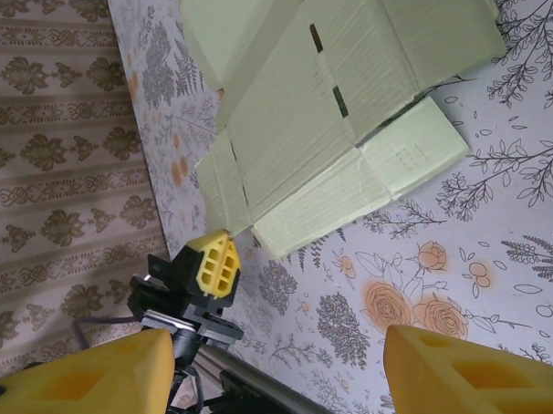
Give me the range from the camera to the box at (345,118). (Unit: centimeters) 20.1 centimeters
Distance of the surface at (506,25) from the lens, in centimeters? 15.1 centimeters
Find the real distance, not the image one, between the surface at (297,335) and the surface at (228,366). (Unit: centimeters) 21.5 centimeters
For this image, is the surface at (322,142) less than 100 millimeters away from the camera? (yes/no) no
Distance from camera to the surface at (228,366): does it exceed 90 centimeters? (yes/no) no
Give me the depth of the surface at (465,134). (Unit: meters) 0.175 meters
